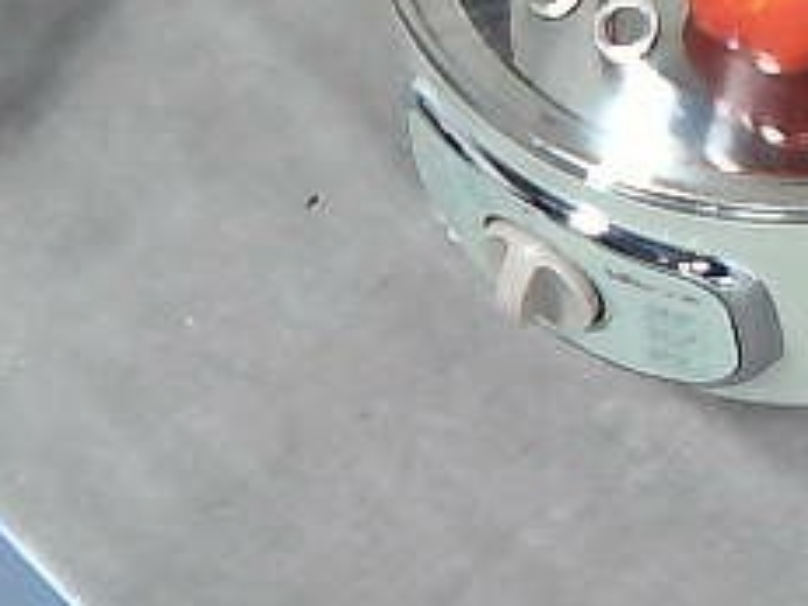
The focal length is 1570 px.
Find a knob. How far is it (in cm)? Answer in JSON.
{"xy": [543, 285], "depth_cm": 41.6}
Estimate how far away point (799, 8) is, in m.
0.43
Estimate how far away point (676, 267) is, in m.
0.39
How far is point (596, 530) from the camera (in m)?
0.48
